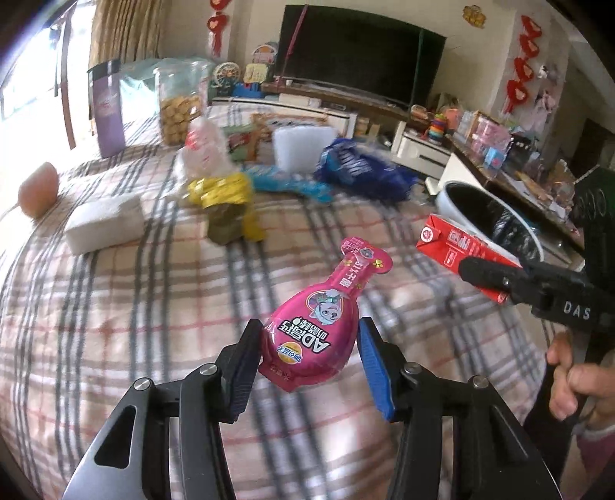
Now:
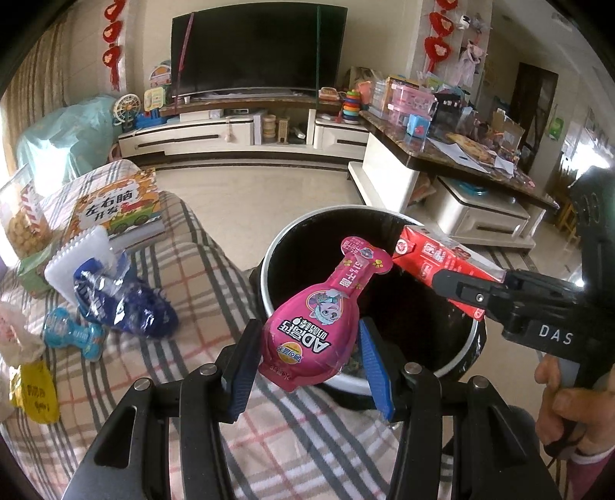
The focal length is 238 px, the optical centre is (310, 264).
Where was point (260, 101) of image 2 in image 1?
[358, 102]
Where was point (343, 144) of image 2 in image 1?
[424, 160]
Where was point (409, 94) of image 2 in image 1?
[492, 129]
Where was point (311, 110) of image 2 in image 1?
[402, 123]
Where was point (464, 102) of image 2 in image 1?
[534, 147]
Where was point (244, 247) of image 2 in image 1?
hidden
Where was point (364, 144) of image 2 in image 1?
[443, 165]
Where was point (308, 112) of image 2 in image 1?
[398, 124]
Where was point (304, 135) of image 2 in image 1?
[390, 144]
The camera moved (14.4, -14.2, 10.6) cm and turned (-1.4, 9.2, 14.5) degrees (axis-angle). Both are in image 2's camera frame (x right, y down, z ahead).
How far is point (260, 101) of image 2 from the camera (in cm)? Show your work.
Match in image 1: (358, 102)
Lens distortion: too large to triangulate
Depth: about 122.7 cm
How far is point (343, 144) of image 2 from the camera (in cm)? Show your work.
Match in image 1: (424, 160)
Lens distortion: too large to triangulate
Depth: about 141.1 cm
